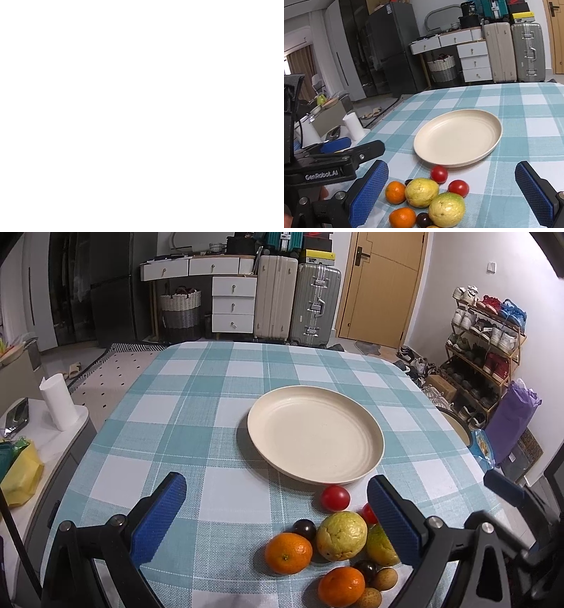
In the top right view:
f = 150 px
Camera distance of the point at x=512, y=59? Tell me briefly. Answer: Maybe 143.5cm.
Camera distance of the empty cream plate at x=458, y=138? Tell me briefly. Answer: Maybe 34.6cm.
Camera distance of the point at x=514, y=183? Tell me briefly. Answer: Maybe 19.6cm.
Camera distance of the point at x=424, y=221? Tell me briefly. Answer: Maybe 17.5cm.
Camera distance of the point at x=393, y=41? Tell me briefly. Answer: Maybe 202.3cm.
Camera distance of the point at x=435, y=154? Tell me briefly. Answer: Maybe 32.4cm.
